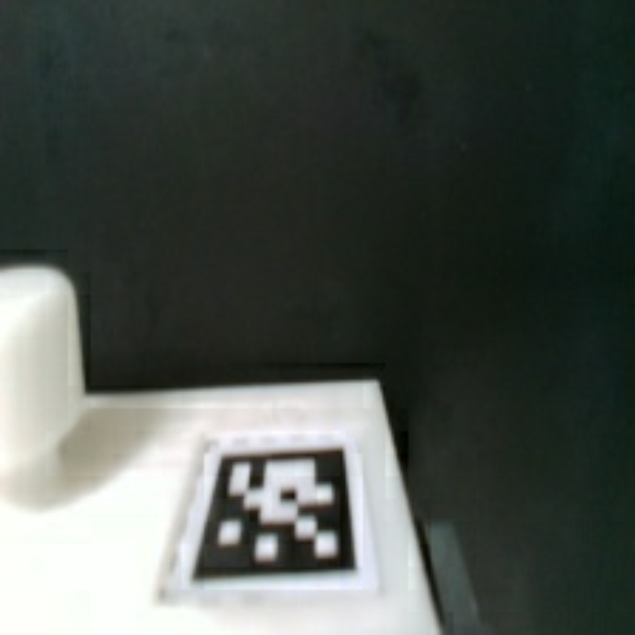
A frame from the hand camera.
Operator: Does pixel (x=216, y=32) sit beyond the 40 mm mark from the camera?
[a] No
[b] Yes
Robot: b
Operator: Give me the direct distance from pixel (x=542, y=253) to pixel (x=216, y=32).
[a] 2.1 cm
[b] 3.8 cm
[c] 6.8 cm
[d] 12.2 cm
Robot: c
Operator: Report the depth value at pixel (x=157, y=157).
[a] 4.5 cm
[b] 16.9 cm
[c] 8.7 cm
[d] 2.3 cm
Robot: c
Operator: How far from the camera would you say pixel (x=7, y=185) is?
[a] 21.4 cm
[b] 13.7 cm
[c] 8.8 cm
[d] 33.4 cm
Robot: c
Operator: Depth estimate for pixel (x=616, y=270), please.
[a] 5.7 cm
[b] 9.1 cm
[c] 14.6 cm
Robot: b
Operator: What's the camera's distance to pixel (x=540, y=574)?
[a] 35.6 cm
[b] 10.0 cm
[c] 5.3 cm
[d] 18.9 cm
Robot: b
